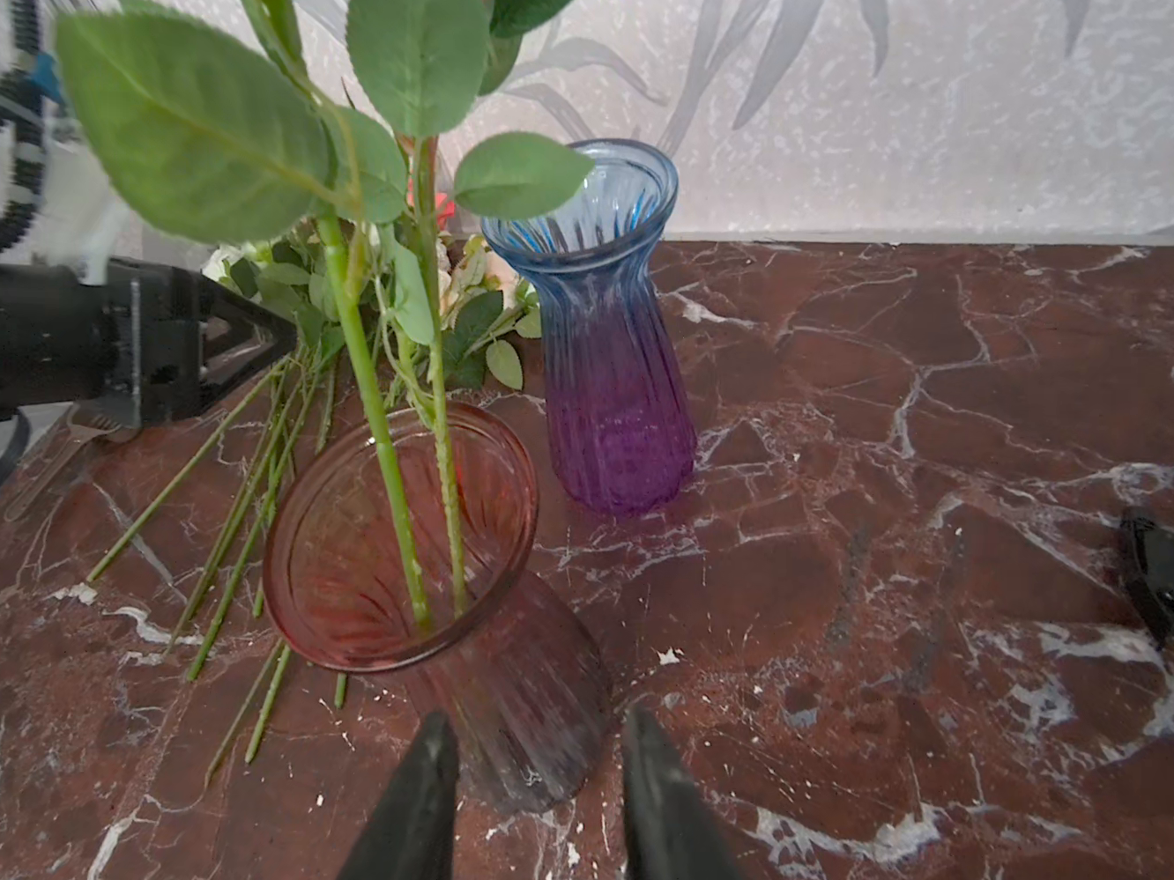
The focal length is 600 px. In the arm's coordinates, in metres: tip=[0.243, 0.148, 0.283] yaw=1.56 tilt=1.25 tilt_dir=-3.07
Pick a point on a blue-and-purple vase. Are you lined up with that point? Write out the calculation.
Blue-and-purple vase: pixel (607, 340)
Going straight down, the gripper lands: below the picture
Error right in the picture ≈ 0.018 m
Error up in the picture ≈ 0.219 m
Picture right, in the arm's axes = (cos(yaw), sin(yaw)) = (cos(1.56), sin(1.56)) = (0.011, 1.000)
Picture up, in the arm's axes = (-sin(yaw), cos(yaw)) = (-1.000, 0.011)
Move = error right × picture right + error up × picture up = 0.018 × (0.011, 1.000) + 0.219 × (-1.000, 0.011) = (-0.219, 0.020) m
New position = tip + move = (0.243, 0.148) + (-0.219, 0.020) = (0.024, 0.168) m
Distance to move = √((-0.219)² + 0.020²) = 0.220 m
Lined up (within 0.02 m)? 0.220 ≥ 0.02, so no
